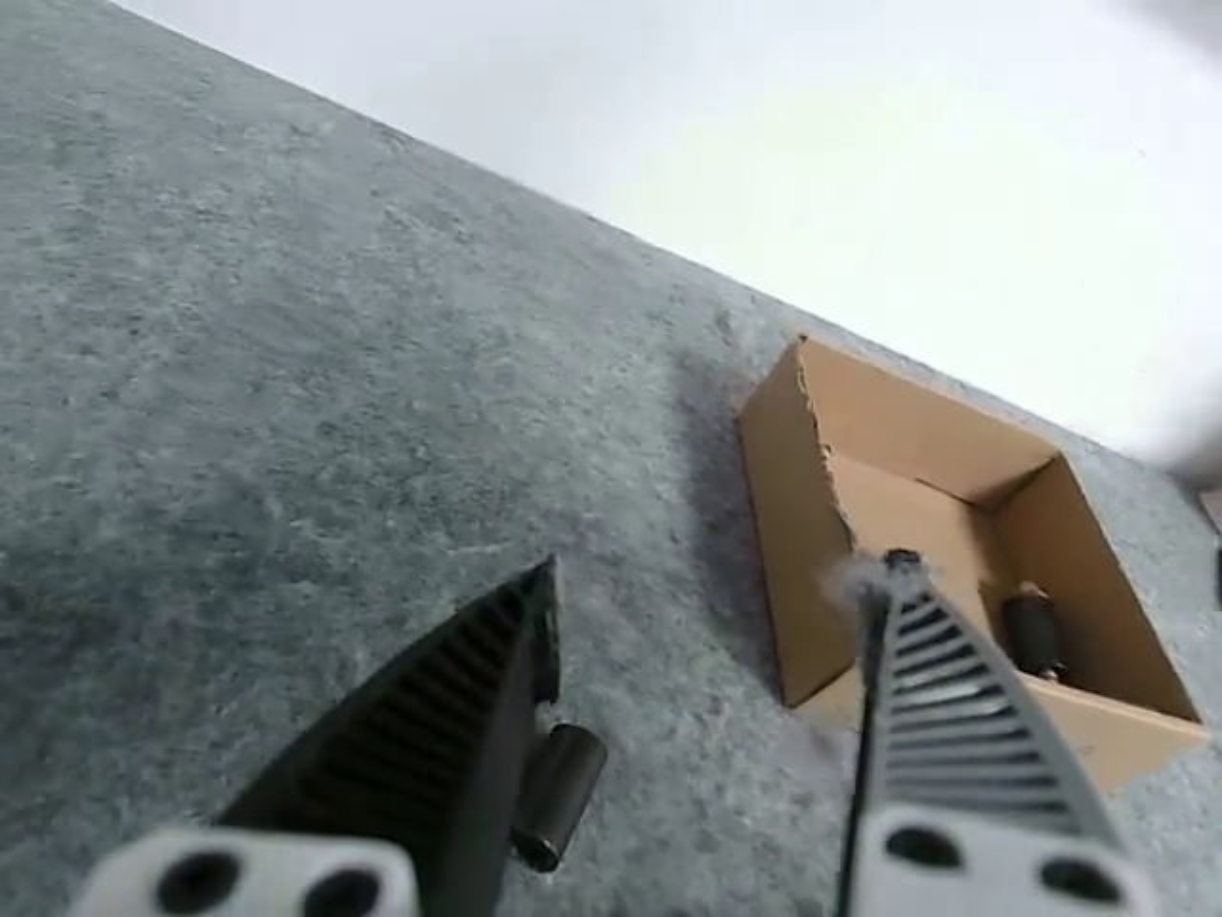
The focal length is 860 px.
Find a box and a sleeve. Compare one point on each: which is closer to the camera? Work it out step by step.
Box: pixel (802, 518), depth ≈ 31.2 cm
Sleeve: pixel (552, 791), depth ≈ 21.7 cm
Depths: 21.7 < 31.2
Answer: sleeve
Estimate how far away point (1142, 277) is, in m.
0.474
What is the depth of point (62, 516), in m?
0.219
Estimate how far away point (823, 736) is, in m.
0.287
